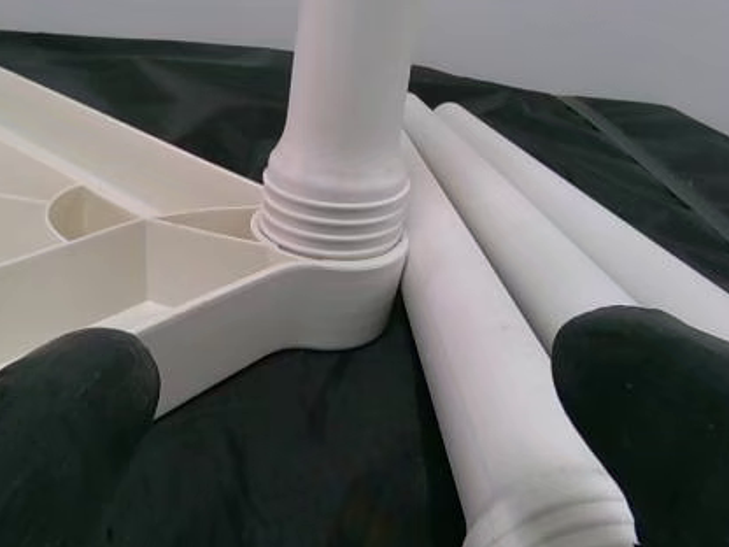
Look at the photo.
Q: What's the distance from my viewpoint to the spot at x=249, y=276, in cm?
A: Around 18.5 centimetres
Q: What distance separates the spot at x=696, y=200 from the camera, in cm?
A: Around 42.1 centimetres
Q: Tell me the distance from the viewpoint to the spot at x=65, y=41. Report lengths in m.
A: Around 0.495 metres
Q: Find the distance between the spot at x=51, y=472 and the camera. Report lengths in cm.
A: Around 6.4 centimetres
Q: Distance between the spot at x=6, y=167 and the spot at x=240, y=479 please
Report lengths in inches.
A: Around 7.6 inches
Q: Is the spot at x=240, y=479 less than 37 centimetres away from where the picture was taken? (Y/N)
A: Y
